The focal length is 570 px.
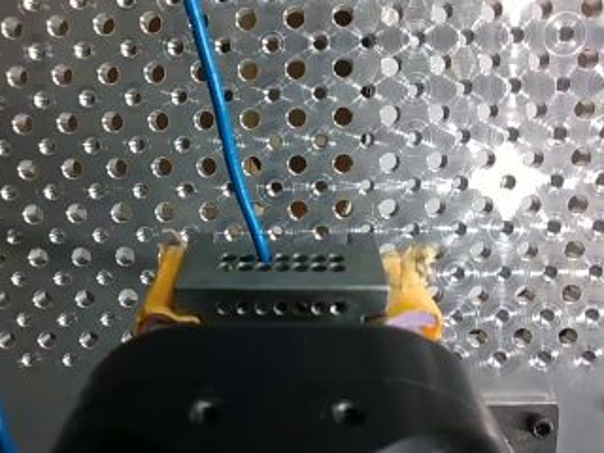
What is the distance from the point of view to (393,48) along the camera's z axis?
0.256 metres

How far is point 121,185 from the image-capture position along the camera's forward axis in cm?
25.5

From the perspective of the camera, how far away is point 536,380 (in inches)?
10.76

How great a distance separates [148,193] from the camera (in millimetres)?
257

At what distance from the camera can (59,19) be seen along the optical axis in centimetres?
25.6

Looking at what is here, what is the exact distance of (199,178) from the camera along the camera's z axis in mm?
255

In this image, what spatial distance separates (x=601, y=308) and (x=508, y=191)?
7.2 cm

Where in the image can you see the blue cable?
(225, 133)

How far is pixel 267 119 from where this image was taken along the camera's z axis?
0.852 feet

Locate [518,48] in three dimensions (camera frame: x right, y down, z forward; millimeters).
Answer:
(94, -78, 255)

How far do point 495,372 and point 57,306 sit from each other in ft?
0.691

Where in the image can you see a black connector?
(278, 270)

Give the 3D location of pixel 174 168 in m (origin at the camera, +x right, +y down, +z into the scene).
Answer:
(-0.057, -0.026, 0.254)

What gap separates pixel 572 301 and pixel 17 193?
262mm

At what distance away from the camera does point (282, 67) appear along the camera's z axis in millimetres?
256
